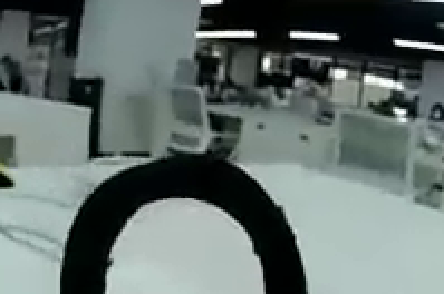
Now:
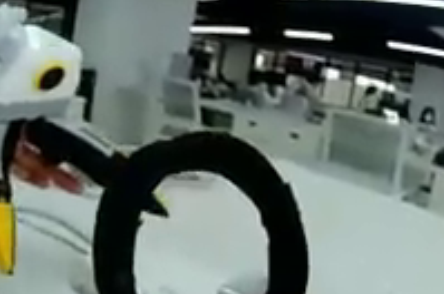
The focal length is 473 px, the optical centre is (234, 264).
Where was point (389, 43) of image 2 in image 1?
[396, 41]
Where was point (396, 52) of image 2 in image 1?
[402, 50]
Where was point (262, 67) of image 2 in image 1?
[269, 70]
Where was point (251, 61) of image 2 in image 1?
[257, 64]
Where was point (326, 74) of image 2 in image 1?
[334, 74]
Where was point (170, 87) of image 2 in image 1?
[177, 94]
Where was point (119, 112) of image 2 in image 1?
[129, 121]
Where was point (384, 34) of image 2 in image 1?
[391, 32]
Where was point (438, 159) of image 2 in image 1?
out of view
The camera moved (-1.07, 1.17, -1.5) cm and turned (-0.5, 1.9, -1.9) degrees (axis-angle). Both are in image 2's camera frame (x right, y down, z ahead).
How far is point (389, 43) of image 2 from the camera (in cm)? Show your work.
Match in image 1: (396, 41)
Lens distortion: too large to triangulate
Depth by eye ≈ 461.1 cm
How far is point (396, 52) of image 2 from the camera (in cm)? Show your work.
Match in image 1: (402, 50)
Lens distortion: too large to triangulate
Depth by eye ≈ 458.8 cm
